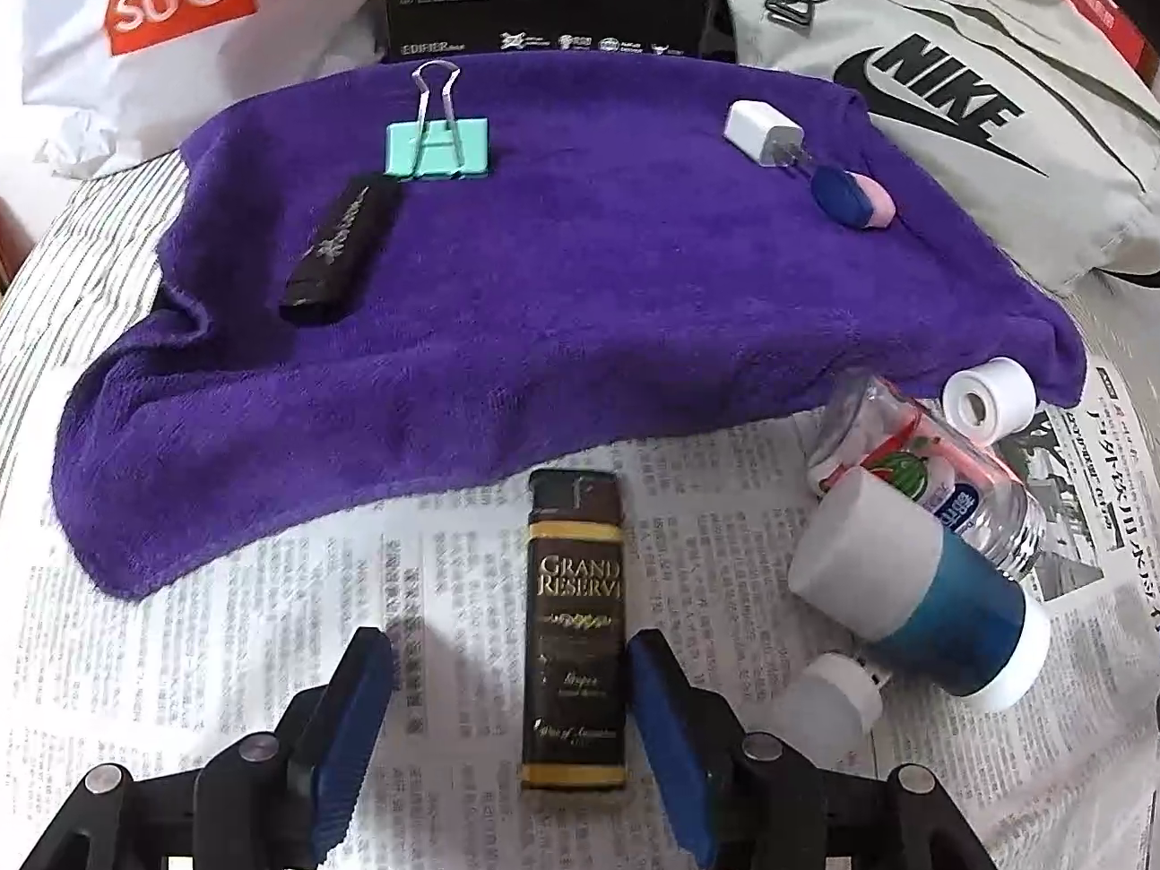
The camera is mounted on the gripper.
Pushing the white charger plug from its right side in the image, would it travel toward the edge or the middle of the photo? the middle
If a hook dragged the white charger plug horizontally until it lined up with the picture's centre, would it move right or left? left
